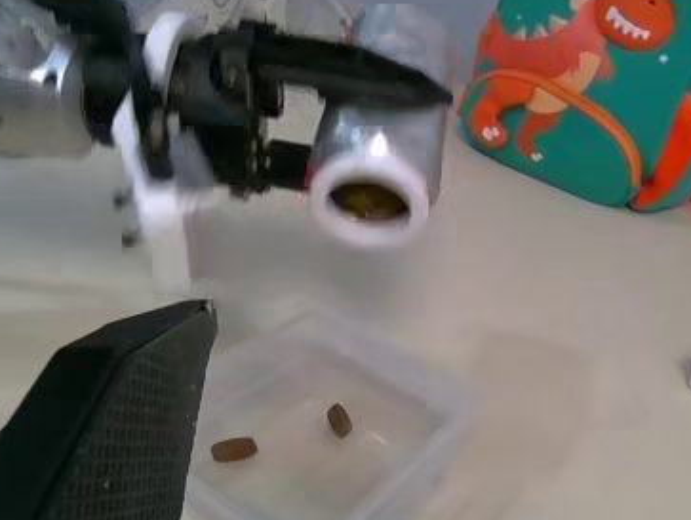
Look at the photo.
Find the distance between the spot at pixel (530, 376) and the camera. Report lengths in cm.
approximately 41.1 cm
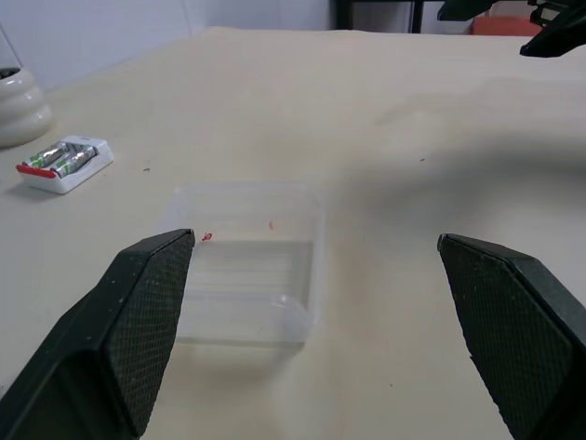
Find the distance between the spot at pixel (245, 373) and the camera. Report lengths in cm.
approximately 18.2 cm
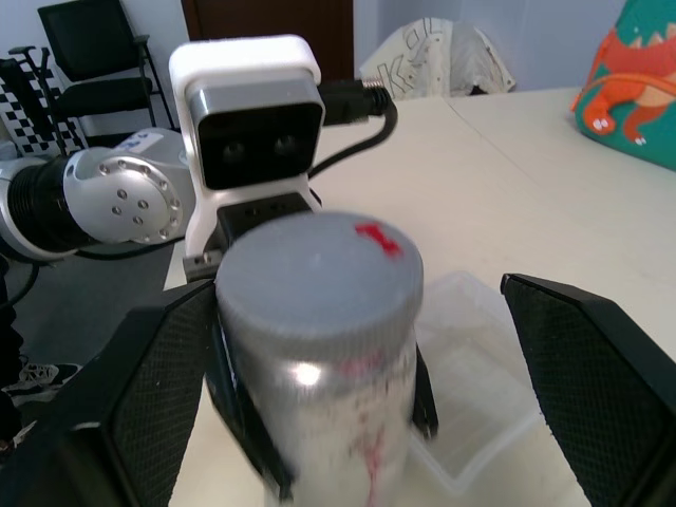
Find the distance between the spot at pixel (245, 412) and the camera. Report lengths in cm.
approximately 10.9 cm
